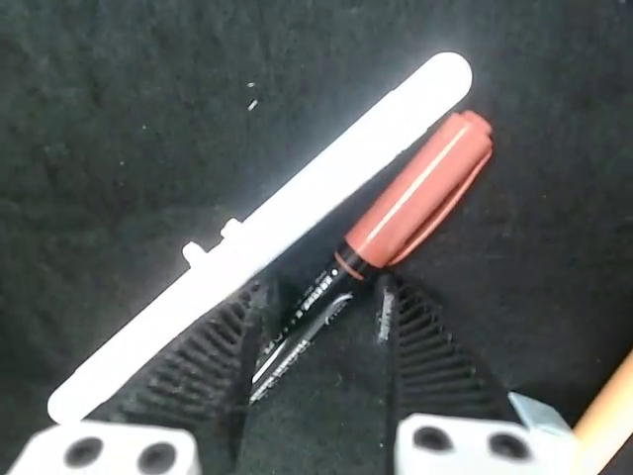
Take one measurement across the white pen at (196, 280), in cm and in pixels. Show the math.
True span ~ 14.9 cm
Endpoints: (47, 406), (462, 58)
Apparent span = sqrt((462 - 47)**2 + (406 - 58)**2) = 542 px
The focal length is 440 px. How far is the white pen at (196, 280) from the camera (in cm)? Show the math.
Depth = focal length * true span / apparent span = 440 * 14.9 / 542 = 12.1 cm
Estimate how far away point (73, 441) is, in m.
0.074
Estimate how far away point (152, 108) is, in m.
0.106
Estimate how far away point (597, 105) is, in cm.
10.5
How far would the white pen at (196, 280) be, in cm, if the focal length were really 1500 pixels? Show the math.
Depth = focal length * true span / apparent span = 1500 * 14.9 / 542 = 41.2 cm
